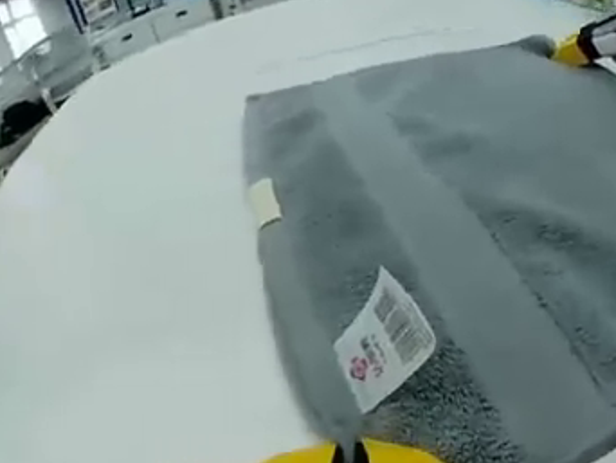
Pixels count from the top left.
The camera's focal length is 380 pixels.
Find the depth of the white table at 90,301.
~8.3 inches
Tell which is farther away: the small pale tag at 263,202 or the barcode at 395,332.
The small pale tag
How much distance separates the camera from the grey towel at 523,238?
~6.0 inches
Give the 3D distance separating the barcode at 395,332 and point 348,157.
~5.2 inches
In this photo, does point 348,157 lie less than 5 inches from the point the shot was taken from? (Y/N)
N
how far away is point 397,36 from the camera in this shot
~17.5 inches
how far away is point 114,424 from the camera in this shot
~5.8 inches
